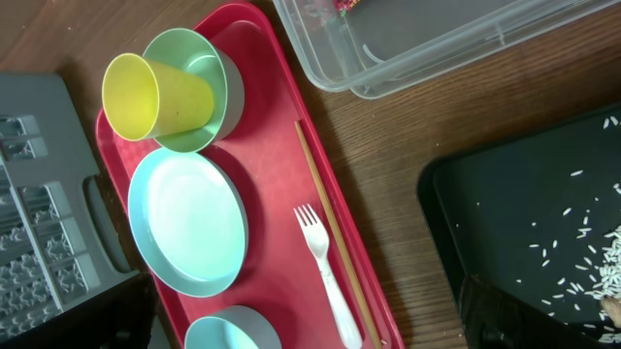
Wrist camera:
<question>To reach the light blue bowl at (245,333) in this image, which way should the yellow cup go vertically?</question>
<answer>down</answer>
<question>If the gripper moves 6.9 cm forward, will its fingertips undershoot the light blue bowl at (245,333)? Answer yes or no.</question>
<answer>yes</answer>
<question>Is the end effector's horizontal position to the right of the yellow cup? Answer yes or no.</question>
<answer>yes</answer>
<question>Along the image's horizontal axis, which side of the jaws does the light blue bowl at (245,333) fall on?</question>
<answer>left</answer>
